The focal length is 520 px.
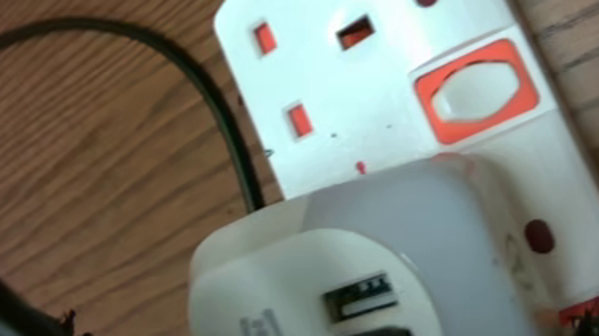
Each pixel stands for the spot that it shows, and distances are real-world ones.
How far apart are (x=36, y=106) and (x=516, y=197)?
19.7cm

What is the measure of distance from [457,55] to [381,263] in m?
0.049

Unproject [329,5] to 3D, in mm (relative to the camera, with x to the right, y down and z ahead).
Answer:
(7, -36, 116)

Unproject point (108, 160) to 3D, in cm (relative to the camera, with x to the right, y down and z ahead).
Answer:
(-7.3, -0.3, 20.2)

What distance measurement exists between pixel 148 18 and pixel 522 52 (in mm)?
129

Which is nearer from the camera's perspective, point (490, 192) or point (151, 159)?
point (490, 192)

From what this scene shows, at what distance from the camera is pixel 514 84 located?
10.2cm

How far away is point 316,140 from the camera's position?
0.401 feet

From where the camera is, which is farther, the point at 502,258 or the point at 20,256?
the point at 20,256

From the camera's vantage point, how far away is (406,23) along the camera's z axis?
107mm

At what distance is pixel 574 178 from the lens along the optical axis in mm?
100

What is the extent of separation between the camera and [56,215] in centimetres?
22.4

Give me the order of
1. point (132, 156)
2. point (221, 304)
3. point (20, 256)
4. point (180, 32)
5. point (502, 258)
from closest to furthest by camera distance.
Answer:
point (502, 258), point (221, 304), point (180, 32), point (132, 156), point (20, 256)

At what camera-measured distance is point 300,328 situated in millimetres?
91

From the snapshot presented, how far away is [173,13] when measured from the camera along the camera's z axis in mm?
175

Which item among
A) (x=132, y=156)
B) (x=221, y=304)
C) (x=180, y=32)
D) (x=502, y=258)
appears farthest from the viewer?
(x=132, y=156)

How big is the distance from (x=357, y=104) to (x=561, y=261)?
0.171 feet

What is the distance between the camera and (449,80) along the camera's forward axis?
10.5 cm

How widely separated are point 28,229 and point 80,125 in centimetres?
6.3

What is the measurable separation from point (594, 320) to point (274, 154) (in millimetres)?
76

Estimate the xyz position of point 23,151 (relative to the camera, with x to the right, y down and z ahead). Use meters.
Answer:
(-0.119, -0.007, 0.230)

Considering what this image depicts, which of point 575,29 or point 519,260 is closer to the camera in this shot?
point 519,260

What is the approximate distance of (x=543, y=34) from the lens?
116 millimetres
